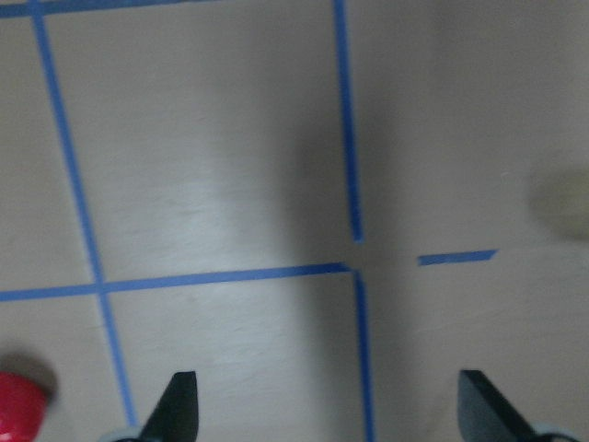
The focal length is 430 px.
**What distance is there between pixel column 195, row 27 and pixel column 45, row 375, in m? Tell me briefly.**
My estimate is 0.355 metres.

**Say the depth of pixel column 195, row 27. In m, please. Tell me briefly.**
Estimated at 0.339 metres.

**What's the distance to pixel column 54, row 208 from the camera position, in m? Tell me briefly.**
Maybe 0.372 metres.

**between pixel column 458, row 417 and pixel column 458, row 61 which is further from camera
Tell me briefly.**
Pixel column 458, row 61 is the farther one.

**If I'm looking through this camera, how far away is pixel column 440, row 150, in m? Tell me briefly.**
0.371 metres from the camera.

**I'm wondering how far pixel column 458, row 61 is from pixel column 13, row 393. In m, please. Tell me briefly.**
They're about 0.495 metres apart.

**If you measured straight from pixel column 440, row 150 to pixel column 54, row 208 with a ruler, what would you get, in m? Tell me briefly.**
Close to 0.341 metres.

**What's the distance from my viewpoint to pixel column 45, row 375, in m? Tell me briefly.**
Roughly 0.414 metres.

